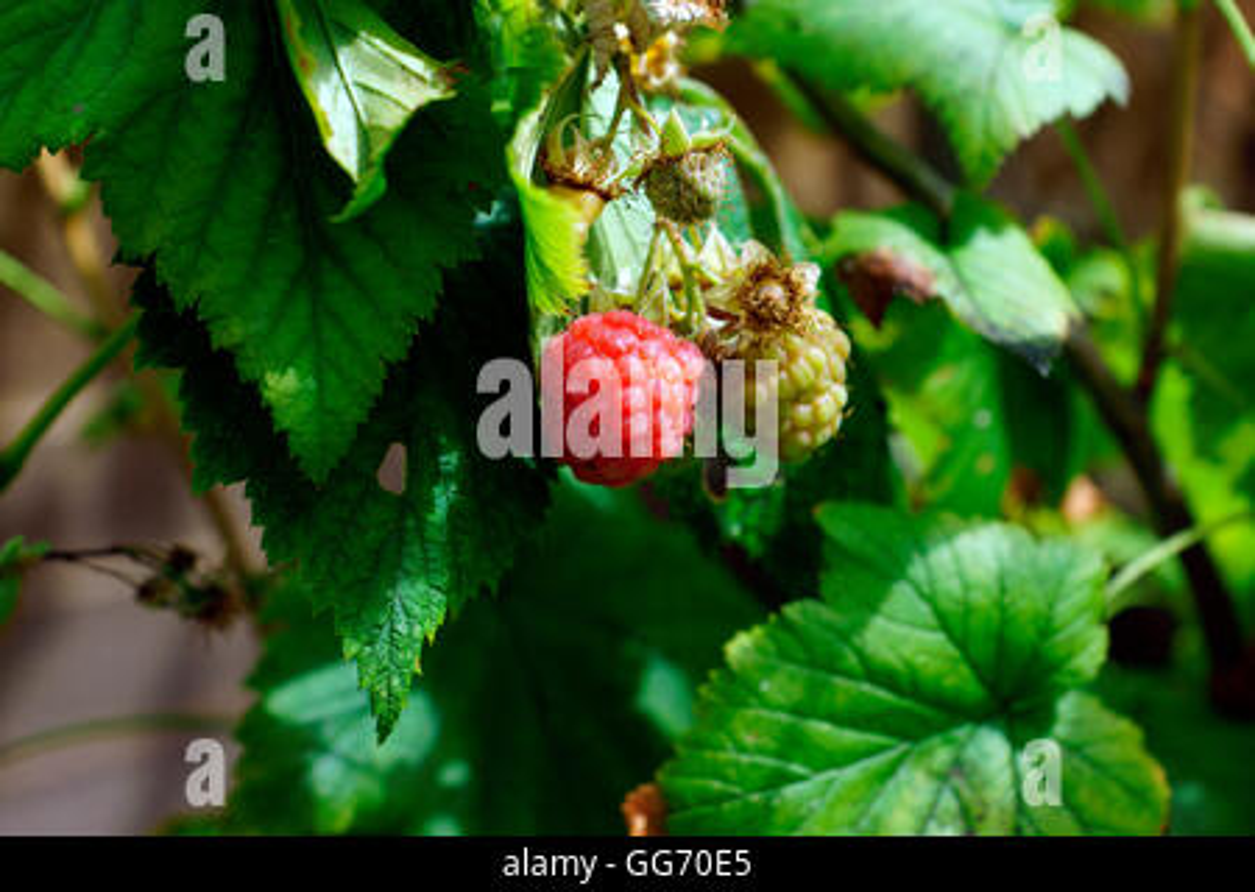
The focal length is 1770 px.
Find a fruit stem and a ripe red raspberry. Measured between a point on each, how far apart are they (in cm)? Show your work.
Fruit stem: at (687, 282), depth ≈ 20.6 cm
Ripe red raspberry: at (637, 388), depth ≈ 19.1 cm
Offset across the image ≈ 1.4 cm
Depth offset = 20.6 − 19.1 = 1.5 cm
Distance = √(offset across the image² + depth offset²) = √(1.4² + 1.5²) = 2.1 cm
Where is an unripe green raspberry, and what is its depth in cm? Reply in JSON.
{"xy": [785, 341], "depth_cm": 20.3}
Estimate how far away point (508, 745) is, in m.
0.29
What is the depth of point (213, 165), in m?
0.20
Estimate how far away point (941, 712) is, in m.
0.26
